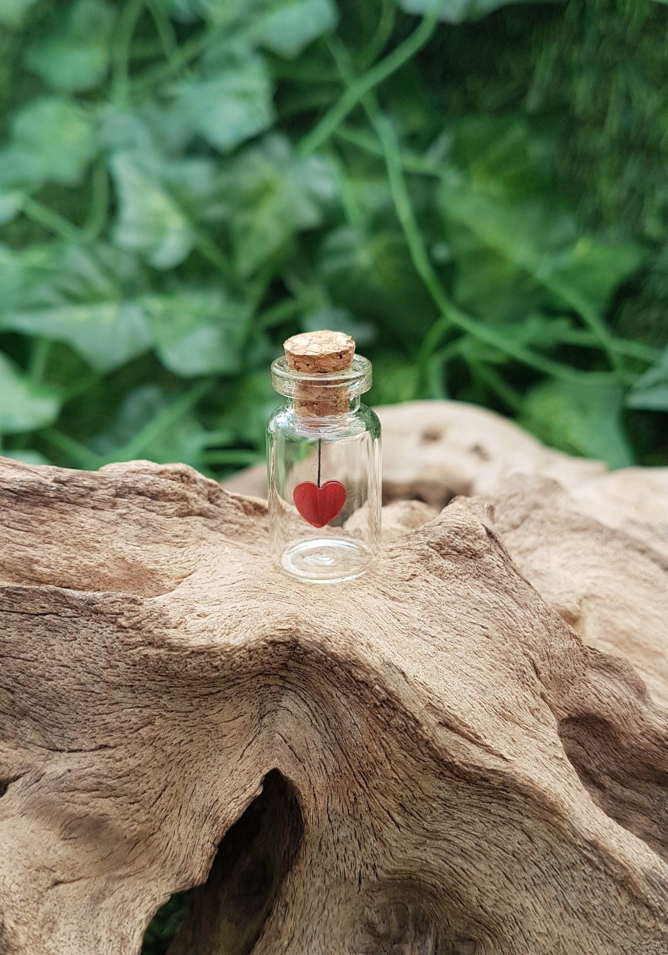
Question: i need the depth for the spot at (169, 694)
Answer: 13.3 centimetres

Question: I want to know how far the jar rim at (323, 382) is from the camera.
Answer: 14.3 centimetres

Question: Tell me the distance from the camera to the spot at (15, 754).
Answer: 13.2 centimetres

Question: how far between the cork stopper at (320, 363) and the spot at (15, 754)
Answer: 4.8 centimetres

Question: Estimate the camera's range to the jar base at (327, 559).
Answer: 15.2 centimetres

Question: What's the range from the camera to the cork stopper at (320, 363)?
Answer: 14.2 centimetres

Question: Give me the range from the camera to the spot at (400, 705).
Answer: 13.1 centimetres

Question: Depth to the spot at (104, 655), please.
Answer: 13.2 centimetres

